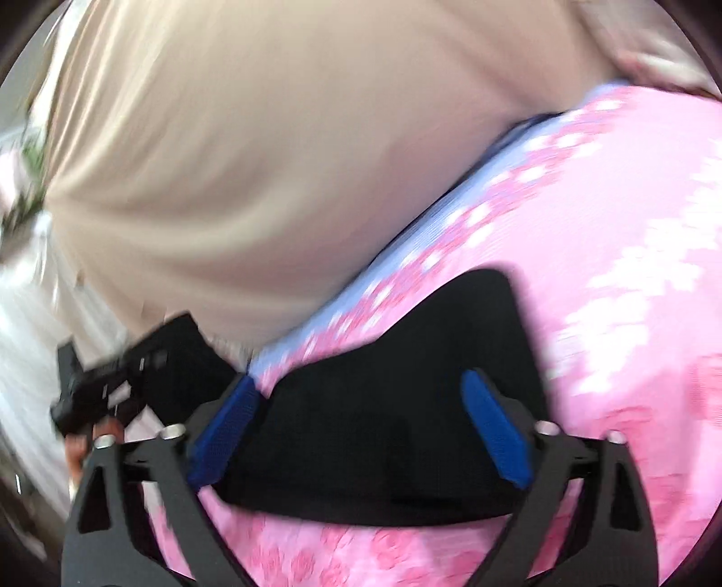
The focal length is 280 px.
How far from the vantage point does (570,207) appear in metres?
0.225

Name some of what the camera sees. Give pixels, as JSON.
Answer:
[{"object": "flat black fabric panel", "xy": [406, 361]}]

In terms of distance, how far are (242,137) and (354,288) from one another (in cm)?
36.6

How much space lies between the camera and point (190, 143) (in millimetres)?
367

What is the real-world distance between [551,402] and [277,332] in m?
0.681

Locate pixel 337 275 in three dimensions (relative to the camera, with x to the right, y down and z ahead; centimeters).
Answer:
(-4.6, -4.1, 57.6)

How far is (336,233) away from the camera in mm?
485

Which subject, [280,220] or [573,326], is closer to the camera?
[573,326]

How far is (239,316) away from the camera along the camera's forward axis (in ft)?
2.252

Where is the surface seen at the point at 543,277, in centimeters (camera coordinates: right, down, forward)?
(15.9, -1.6, 20.6)

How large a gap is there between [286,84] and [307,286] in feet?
1.316

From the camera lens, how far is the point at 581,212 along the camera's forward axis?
0.674 feet

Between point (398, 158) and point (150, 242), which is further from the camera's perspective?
point (150, 242)

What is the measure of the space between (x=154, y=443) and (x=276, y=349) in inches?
29.57

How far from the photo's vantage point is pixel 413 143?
0.382 metres

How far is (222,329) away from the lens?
745mm

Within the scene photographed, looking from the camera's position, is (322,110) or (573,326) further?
(322,110)

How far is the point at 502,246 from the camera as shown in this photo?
11.40 inches
